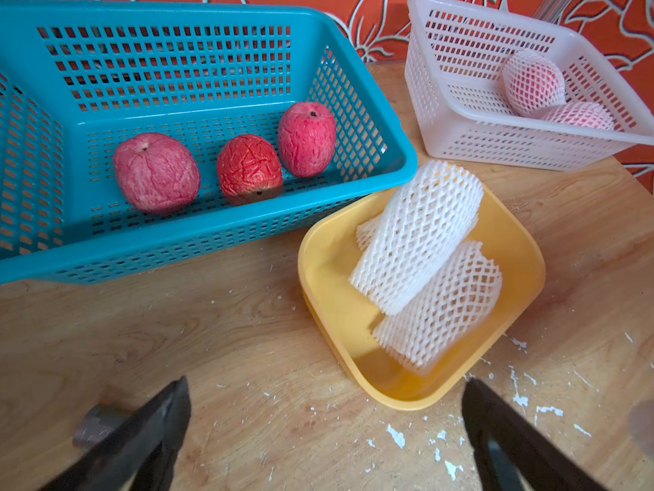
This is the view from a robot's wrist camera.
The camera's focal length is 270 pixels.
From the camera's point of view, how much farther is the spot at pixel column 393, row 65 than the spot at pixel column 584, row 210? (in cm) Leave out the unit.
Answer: 7
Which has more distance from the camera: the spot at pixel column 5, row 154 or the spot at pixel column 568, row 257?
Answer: spot at pixel column 568, row 257
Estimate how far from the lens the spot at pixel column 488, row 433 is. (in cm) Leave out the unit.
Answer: 8
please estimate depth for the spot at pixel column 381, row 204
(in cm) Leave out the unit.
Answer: 29
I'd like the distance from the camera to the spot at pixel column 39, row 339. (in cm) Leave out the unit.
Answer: 23
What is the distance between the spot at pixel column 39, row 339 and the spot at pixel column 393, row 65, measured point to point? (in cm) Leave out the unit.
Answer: 60
